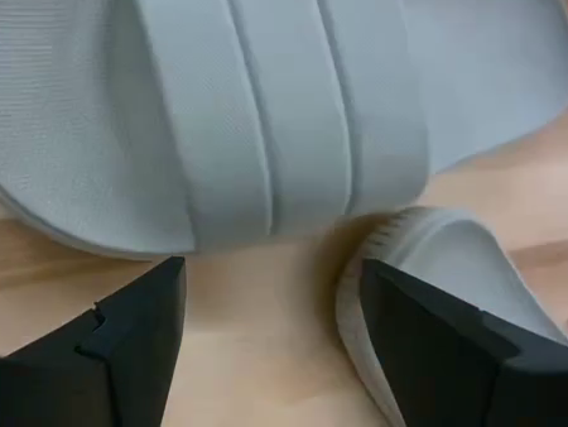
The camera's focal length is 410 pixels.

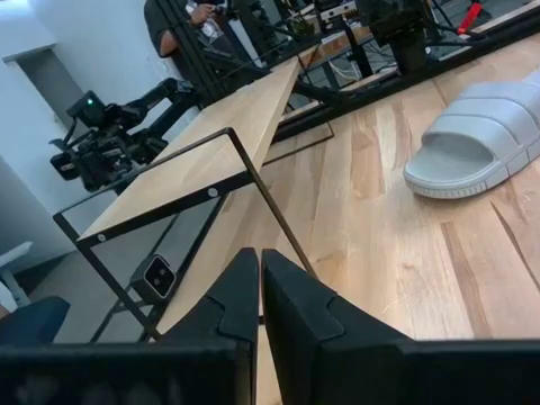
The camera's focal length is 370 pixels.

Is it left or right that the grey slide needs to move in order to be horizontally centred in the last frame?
left

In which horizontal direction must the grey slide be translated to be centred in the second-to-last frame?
right

